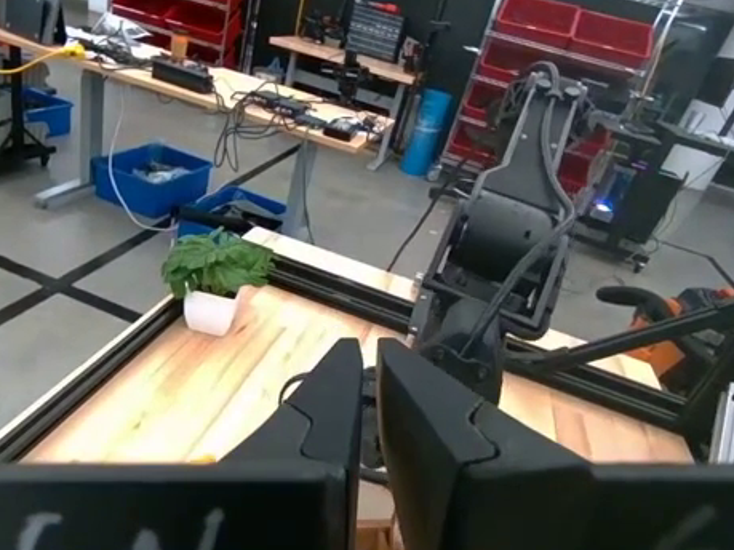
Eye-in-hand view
Query: i need the depth for pixel (45, 197)
A) 2 feet
B) 4 feet
C) 8 feet
Result: C
Query: Tell me which of pixel (47, 454) and pixel (111, 235) is more distant from the lens.
A) pixel (111, 235)
B) pixel (47, 454)
Result: A
Query: I need to know which is nearer the camera, pixel (456, 422) or pixel (642, 10).
A) pixel (642, 10)
B) pixel (456, 422)
Result: B
Query: closer one? pixel (330, 314) / pixel (536, 35)
A) pixel (330, 314)
B) pixel (536, 35)
Result: A
